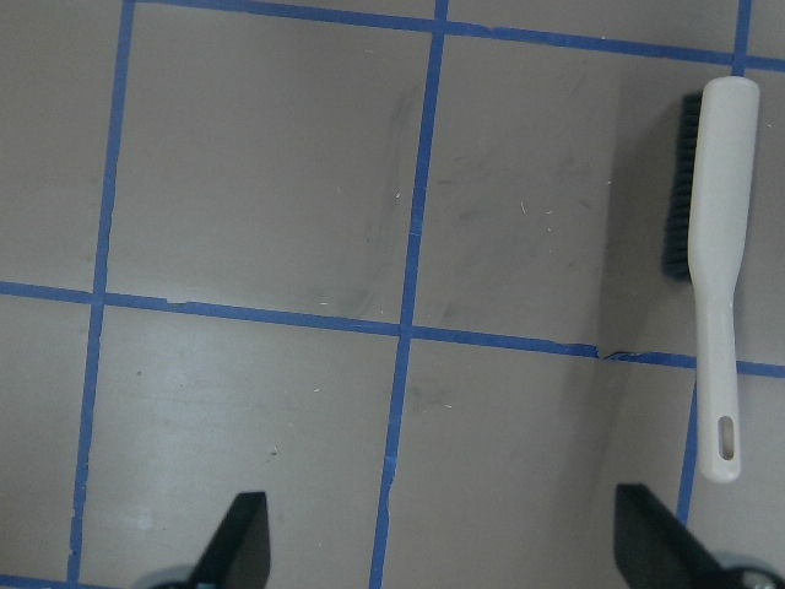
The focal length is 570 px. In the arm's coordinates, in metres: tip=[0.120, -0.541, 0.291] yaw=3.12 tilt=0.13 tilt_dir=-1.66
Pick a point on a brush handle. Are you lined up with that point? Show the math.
Brush handle: pixel (729, 104)
Spot straight below the gripper: (411, 379)
Offset right in the image ≈ 0.223 m
Offset up in the image ≈ 0.192 m
Image right, in the arm's axes = (cos(yaw), sin(yaw)) = (cos(3.12), sin(3.12)) = (-1.000, 0.022)
Image up, in the arm's axes = (-sin(yaw), cos(yaw)) = (-0.022, -1.000)
Move = offset right · image right + offset up · image up = 0.223 · (-1.000, 0.022) + 0.192 · (-0.022, -1.000) = (-0.227, -0.187) m
New position = tip + move = (0.120, -0.541) + (-0.227, -0.187) = (-0.107, -0.728) m
Distance to move = √((-0.227)² + (-0.187)²) = 0.294 m
Lined up (within 0.02 m)? 0.294 ≥ 0.02, so no
